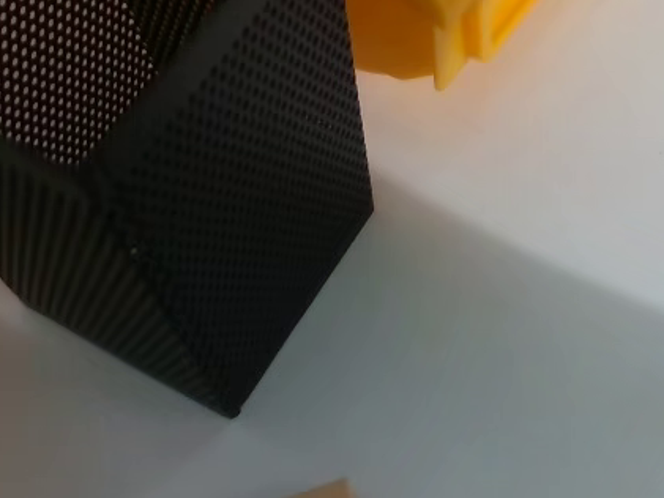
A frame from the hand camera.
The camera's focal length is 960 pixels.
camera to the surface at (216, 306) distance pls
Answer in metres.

0.206 metres

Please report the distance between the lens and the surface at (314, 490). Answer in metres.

0.216 metres

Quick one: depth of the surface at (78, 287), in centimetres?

20.9 centimetres

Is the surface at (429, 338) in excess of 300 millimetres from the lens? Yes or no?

no

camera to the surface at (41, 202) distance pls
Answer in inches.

6.6 inches

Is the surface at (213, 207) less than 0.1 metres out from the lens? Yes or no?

no

